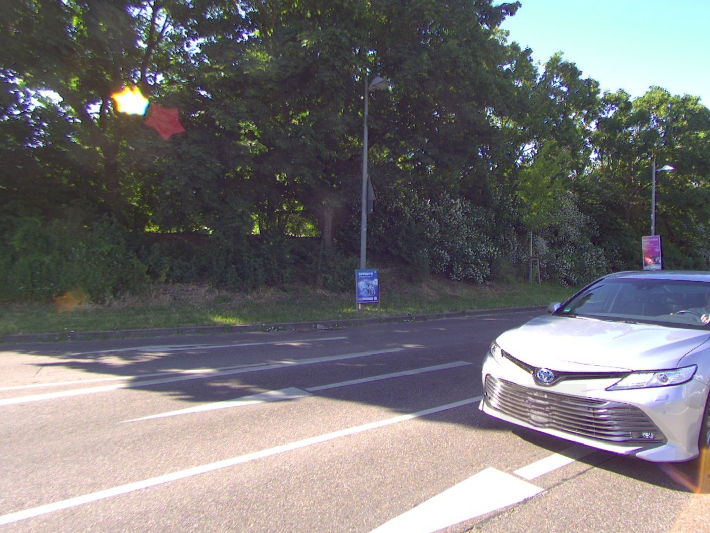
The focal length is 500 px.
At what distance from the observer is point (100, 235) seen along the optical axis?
13576mm

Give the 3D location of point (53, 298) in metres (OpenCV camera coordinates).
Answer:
(-7.10, 0.74, 12.06)

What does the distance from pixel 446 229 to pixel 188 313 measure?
38.5 feet

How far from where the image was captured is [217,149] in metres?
13.3

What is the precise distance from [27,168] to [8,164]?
472 mm

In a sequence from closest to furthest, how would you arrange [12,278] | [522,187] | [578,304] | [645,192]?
[578,304] → [12,278] → [522,187] → [645,192]

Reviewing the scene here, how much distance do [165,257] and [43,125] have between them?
161 inches

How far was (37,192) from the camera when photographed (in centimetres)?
1467

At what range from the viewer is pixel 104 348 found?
8695mm

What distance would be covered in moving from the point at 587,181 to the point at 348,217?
58.0 ft

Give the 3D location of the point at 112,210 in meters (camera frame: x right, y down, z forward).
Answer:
(-7.47, -1.67, 15.66)

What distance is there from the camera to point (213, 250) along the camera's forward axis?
569 inches

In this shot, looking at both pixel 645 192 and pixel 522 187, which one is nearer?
pixel 522 187

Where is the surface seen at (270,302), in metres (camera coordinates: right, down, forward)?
(-2.35, 0.98, 13.98)

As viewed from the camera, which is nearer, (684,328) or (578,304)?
(684,328)

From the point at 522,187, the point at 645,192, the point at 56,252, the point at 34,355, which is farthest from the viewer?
the point at 645,192

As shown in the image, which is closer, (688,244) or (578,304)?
(578,304)

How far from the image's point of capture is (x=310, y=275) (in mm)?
16007

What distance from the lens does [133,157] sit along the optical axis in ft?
39.3

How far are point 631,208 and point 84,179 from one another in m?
28.4

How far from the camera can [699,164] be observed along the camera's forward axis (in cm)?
2957

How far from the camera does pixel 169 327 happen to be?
34.4 feet

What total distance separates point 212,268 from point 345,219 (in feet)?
19.8
